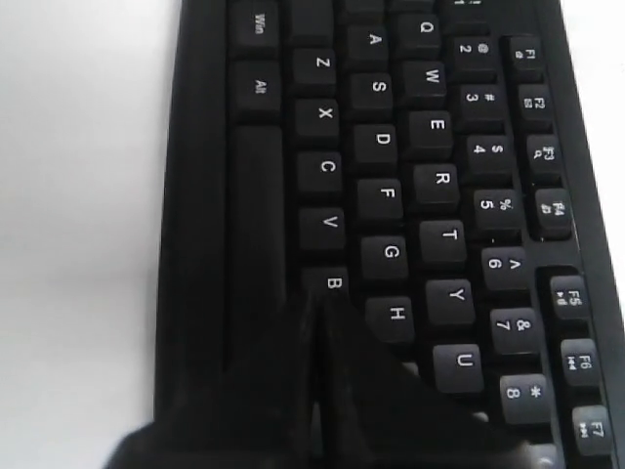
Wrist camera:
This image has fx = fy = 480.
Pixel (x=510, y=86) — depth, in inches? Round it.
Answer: 7 inches or so.
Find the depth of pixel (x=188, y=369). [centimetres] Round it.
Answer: Depth: 14 centimetres.
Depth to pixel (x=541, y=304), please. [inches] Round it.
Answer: Estimated at 6 inches.
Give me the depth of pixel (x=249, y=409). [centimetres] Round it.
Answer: 6 centimetres, roughly.
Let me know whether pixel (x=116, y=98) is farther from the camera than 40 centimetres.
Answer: no
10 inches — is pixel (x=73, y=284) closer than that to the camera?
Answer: yes
